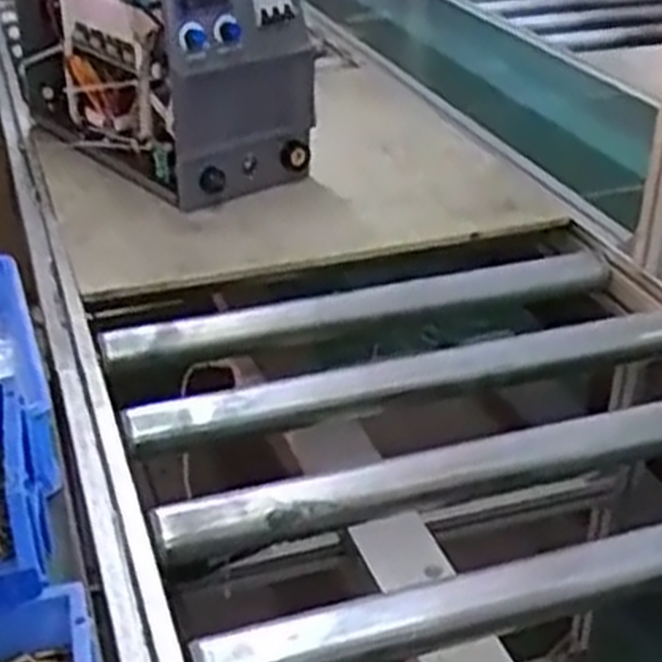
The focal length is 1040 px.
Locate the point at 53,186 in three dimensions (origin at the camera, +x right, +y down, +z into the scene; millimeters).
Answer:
(-362, -188, 1350)

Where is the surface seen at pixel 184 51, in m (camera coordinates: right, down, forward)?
(-0.169, -0.322, 1.206)

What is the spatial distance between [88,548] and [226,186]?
0.642 metres

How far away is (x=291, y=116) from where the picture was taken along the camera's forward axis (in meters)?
1.324

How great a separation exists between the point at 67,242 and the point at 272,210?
0.270 metres

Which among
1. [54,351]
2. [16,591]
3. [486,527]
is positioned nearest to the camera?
[16,591]

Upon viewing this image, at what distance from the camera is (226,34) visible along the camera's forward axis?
1.218m

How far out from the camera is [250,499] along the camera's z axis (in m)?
0.833

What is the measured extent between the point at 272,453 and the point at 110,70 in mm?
622

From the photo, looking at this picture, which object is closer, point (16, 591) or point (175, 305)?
point (16, 591)

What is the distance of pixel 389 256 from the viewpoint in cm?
122.1

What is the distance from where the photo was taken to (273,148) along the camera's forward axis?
52.60 inches

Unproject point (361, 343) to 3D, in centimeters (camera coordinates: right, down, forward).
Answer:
(3.4, 1.5, 118.9)

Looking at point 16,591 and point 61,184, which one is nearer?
point 16,591

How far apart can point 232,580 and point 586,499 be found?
0.464 meters

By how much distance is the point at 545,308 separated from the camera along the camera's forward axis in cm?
124.4

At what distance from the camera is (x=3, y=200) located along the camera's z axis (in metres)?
1.726

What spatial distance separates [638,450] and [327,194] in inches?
23.39

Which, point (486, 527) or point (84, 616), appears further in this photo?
point (486, 527)

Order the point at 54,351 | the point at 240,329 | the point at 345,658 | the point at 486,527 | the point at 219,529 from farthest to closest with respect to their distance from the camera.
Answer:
the point at 486,527 → the point at 240,329 → the point at 54,351 → the point at 219,529 → the point at 345,658

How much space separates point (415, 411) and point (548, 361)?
191mm

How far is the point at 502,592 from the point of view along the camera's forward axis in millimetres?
768

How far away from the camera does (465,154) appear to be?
1373 millimetres
